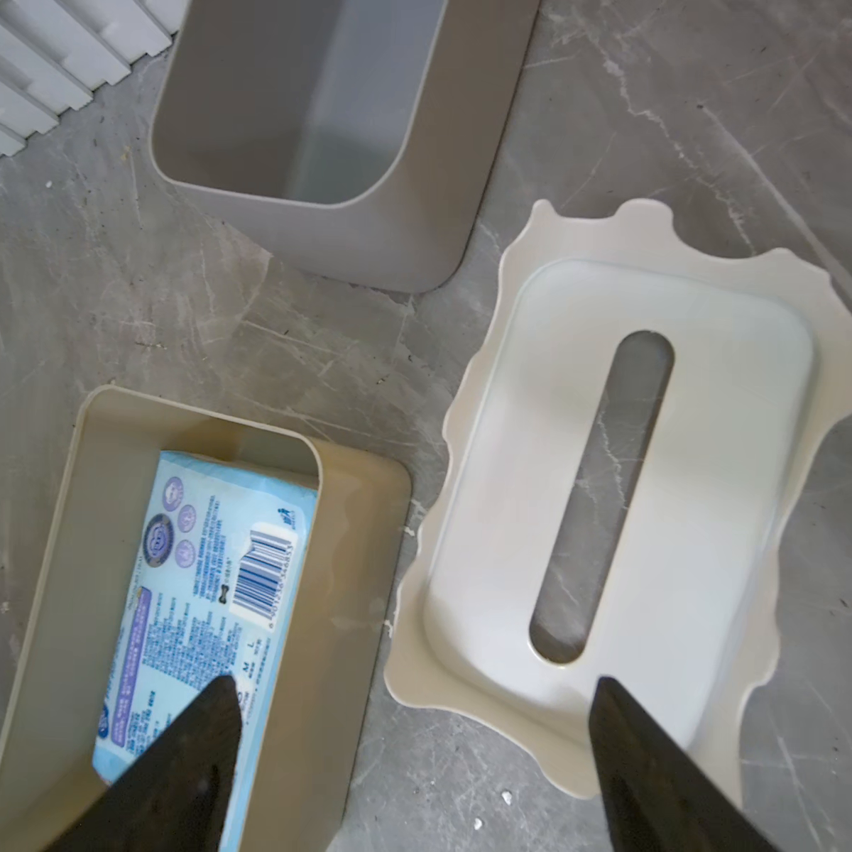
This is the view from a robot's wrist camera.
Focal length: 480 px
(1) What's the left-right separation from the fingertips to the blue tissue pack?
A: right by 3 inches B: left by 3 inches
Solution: B
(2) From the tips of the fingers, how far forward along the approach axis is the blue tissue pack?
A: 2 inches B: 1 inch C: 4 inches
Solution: C
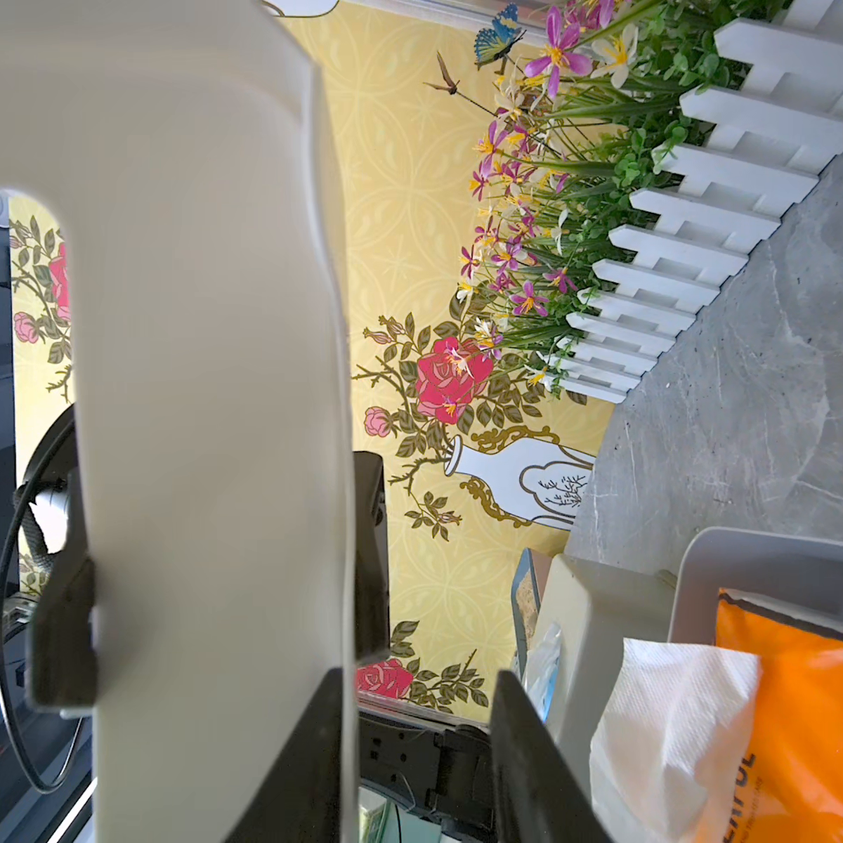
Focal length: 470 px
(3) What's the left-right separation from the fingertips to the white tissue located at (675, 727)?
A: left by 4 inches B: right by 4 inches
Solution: B
